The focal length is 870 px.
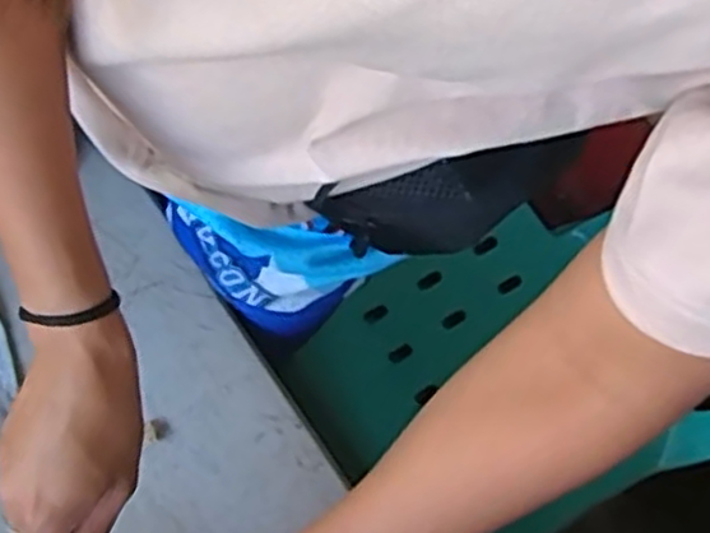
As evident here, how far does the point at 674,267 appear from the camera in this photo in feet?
0.968

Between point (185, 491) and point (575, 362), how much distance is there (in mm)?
335

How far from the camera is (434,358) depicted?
3.206 feet

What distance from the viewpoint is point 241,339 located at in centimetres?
64.7

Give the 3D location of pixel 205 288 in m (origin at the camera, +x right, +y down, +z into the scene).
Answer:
(-0.114, 0.017, 0.653)

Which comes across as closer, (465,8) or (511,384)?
(465,8)

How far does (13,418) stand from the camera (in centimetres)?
43.1

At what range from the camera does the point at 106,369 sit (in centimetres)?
41.8

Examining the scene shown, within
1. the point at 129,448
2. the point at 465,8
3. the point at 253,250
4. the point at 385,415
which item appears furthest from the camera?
the point at 385,415

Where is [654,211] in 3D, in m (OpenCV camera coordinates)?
(0.090, -0.017, 0.289)

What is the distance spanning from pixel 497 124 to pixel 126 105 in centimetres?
17.6

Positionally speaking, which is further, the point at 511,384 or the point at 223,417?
the point at 223,417

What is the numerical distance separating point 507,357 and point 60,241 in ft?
0.680

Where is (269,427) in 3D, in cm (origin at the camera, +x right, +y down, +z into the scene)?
(-6.3, 11.6, 62.7)

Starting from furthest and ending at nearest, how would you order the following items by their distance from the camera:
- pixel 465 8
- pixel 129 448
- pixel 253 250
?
pixel 253 250 → pixel 129 448 → pixel 465 8

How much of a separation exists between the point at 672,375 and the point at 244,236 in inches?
11.78

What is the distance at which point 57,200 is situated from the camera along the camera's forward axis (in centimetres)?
38.8

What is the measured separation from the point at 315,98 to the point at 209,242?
0.834 feet

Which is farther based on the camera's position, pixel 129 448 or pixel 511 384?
pixel 129 448

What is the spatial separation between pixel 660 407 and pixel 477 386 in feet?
0.256

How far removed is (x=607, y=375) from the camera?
0.360 m

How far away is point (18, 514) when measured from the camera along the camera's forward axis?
1.366ft

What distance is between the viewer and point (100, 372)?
417mm
